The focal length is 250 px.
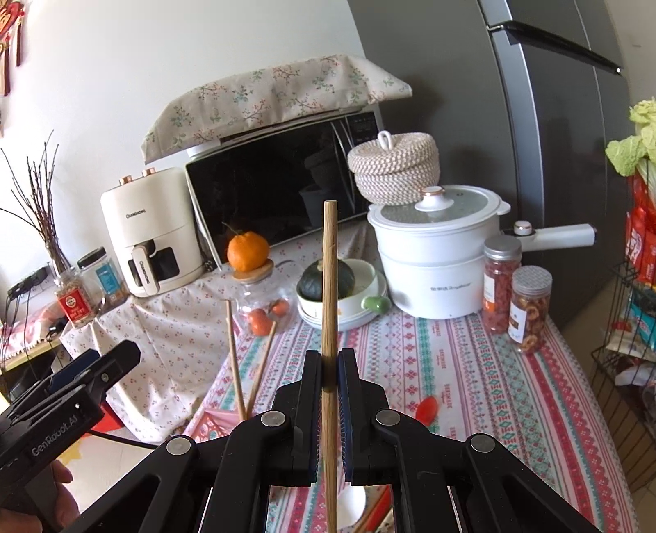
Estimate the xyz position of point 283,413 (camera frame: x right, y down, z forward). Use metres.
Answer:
(-0.013, 0.039, 0.080)

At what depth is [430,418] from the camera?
34.0cm

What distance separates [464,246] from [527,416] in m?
0.260

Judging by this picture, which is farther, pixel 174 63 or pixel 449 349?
pixel 174 63

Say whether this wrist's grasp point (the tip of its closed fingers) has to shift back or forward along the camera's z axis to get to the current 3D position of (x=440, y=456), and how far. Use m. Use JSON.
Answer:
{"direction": "back", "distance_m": 0.062}

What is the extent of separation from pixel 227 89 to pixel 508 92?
0.581 meters

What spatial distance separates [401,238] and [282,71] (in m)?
0.442

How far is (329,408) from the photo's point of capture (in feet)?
0.390

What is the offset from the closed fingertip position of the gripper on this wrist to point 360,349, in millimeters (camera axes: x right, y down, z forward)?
(50, 87, 370)

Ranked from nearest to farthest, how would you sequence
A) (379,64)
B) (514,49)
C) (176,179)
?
1. (514,49)
2. (176,179)
3. (379,64)

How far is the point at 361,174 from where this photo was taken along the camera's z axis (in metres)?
0.526

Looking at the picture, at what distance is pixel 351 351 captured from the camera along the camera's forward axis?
4.81 inches

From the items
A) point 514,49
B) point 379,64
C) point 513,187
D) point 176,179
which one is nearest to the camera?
point 514,49

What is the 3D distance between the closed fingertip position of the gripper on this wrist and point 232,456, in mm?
73

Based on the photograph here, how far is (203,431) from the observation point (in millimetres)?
301

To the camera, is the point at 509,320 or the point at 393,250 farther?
the point at 393,250

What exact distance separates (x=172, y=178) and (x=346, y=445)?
757 millimetres

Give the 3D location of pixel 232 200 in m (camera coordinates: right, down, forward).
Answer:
(-0.211, -0.165, 0.625)

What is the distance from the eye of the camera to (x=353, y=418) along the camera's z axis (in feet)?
0.257

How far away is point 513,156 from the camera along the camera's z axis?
1.737 ft

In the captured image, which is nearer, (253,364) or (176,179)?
(253,364)

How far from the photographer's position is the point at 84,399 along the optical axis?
105 mm

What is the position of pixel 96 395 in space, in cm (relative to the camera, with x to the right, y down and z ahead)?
(-12.9, 6.6, 12.2)

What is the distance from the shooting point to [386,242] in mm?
489

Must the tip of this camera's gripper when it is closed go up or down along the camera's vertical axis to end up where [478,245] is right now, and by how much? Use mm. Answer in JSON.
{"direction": "up", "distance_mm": 83}

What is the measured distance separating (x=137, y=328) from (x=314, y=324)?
1.623 ft

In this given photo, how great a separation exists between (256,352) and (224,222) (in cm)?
29.0
